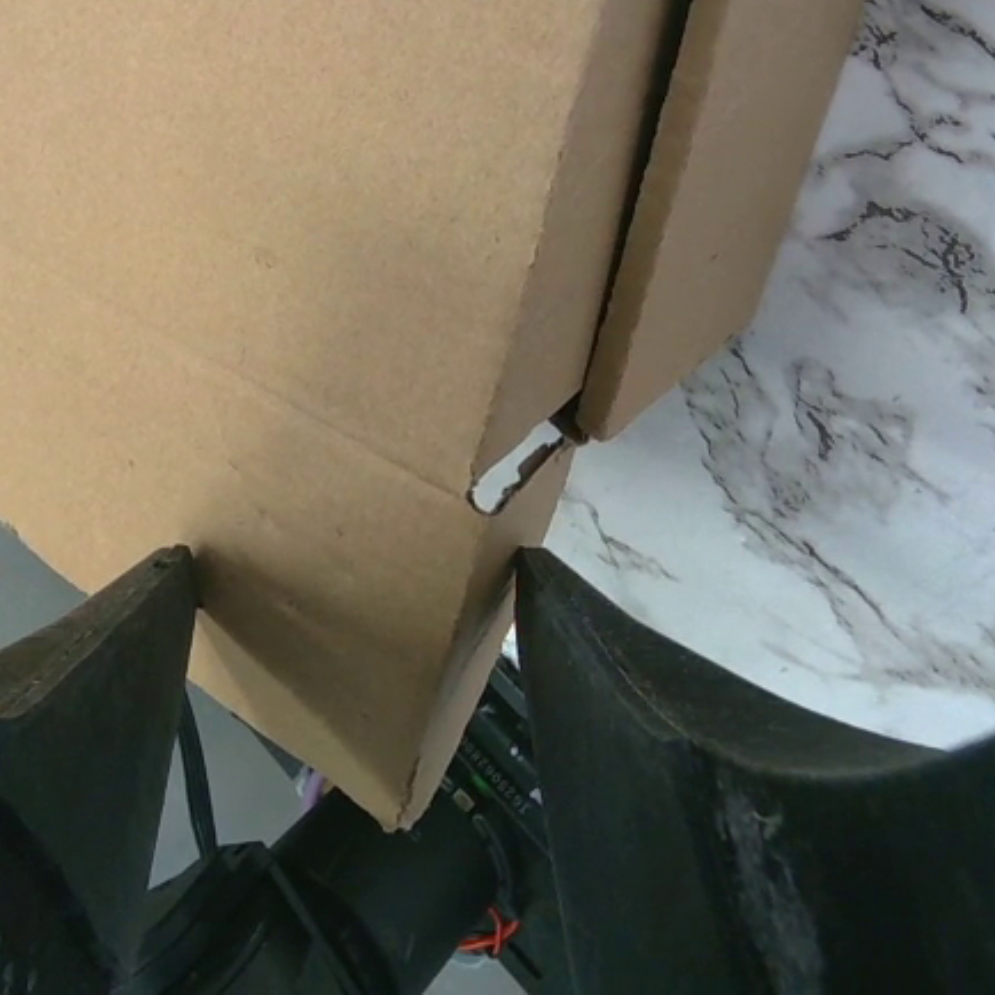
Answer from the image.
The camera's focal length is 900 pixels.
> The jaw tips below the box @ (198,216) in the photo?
yes
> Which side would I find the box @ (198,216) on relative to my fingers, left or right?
left
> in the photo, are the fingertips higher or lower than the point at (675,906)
higher
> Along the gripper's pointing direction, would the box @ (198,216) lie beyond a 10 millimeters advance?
yes
